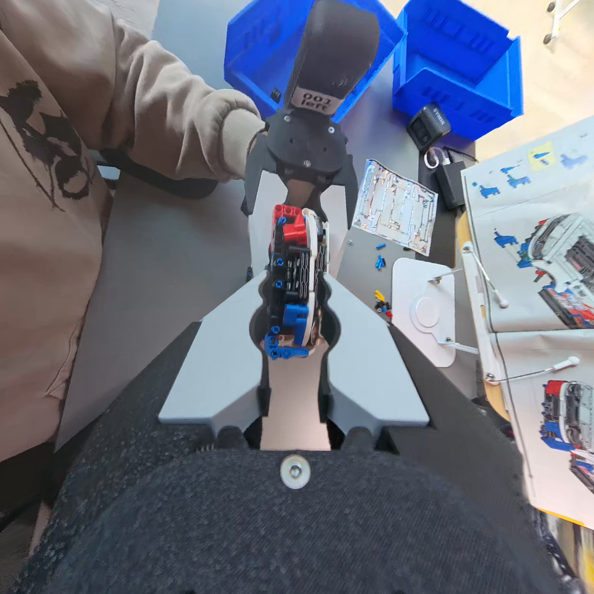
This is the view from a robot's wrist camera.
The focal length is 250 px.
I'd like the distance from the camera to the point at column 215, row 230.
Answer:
~0.430 metres
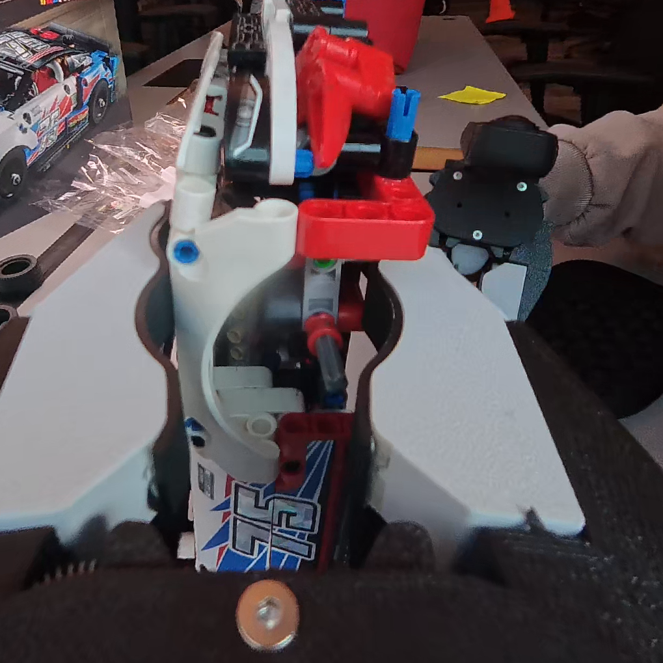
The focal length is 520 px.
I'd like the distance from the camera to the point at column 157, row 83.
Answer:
~0.935 metres
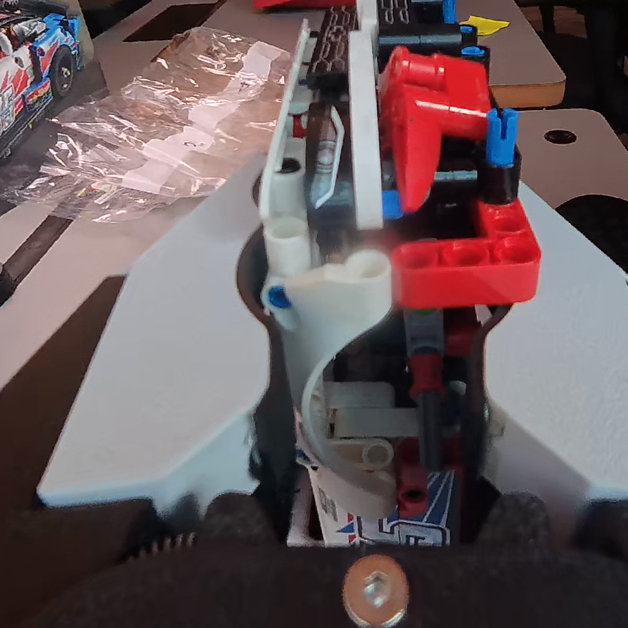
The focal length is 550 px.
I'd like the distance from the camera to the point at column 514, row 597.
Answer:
~0.054 metres
